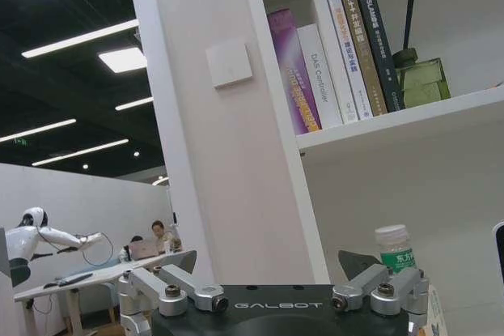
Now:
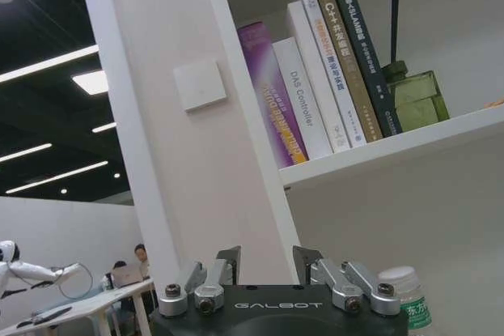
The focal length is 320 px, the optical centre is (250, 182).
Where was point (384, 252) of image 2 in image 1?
[386, 222]
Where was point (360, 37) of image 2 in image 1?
[374, 25]
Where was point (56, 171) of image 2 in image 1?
[79, 146]
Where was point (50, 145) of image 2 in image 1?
[75, 120]
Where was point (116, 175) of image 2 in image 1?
[136, 153]
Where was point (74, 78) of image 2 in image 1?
[100, 55]
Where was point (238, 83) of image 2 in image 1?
[266, 62]
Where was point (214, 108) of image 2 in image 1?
[241, 86]
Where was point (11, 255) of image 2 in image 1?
[40, 221]
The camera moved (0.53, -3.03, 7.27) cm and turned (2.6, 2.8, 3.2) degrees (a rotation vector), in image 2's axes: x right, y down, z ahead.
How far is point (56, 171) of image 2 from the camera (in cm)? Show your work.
Match in image 1: (79, 146)
Lens distortion: small
Corrected for the turn = (79, 146) rotated by (-2.6, -2.8, -3.2) degrees = (58, 170)
Disparity in x = 58 - 56 = 2 px, too small to triangulate
Depth by eye ≈ 657.6 cm
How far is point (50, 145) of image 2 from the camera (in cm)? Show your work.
Match in image 1: (75, 120)
Lens distortion: small
Corrected for the turn = (75, 120) rotated by (-2.6, -2.8, -3.2) degrees = (53, 144)
Disparity in x = 53 - 50 = 3 px, too small to triangulate
Depth by eye ≈ 592.3 cm
